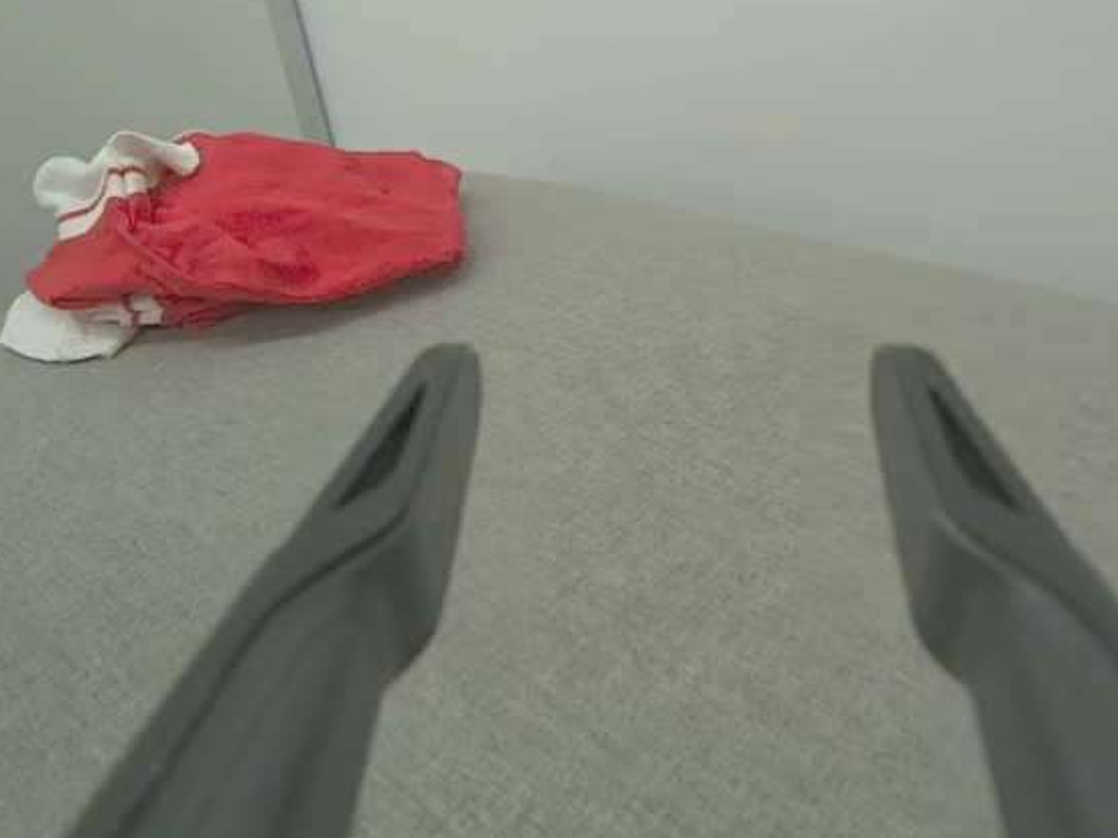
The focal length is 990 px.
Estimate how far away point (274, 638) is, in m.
0.071
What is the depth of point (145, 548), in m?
0.309
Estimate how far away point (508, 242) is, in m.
0.511
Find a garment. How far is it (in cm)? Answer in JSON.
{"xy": [214, 222], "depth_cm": 42.6}
